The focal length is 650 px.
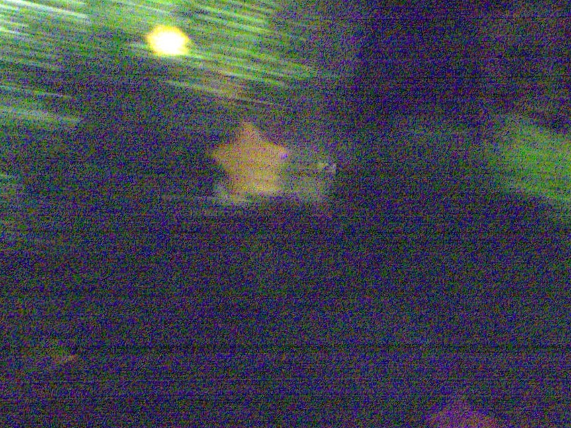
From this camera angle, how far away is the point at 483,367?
6.67m

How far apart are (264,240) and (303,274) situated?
0.52 m

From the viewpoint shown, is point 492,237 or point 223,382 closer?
point 223,382

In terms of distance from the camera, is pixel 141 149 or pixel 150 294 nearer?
pixel 141 149

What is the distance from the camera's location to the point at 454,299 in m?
6.59

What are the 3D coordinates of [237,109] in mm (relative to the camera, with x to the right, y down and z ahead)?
(-360, -795, 5449)

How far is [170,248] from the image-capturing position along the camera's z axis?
5582 mm

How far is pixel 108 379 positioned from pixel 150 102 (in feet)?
6.85

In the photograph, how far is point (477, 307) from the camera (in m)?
6.68

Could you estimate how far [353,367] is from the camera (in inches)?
242

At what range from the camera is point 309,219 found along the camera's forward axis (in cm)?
615

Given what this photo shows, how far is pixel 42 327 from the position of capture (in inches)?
206

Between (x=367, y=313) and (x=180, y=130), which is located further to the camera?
(x=367, y=313)

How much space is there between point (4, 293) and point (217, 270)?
5.22 feet

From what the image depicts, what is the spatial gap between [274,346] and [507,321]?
268cm

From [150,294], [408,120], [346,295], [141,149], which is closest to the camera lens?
[141,149]

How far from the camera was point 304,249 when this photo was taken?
6024 millimetres

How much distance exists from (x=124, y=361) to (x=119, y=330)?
0.28 meters

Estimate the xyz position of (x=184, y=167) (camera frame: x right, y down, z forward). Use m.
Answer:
(-0.77, -0.34, 5.36)

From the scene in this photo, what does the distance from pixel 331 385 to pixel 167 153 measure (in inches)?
98.3

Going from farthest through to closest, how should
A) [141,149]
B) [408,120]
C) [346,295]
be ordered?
[408,120] → [346,295] → [141,149]

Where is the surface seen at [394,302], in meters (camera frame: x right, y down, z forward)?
(1.09, 0.84, 6.36)

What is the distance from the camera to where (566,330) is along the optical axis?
7141 millimetres
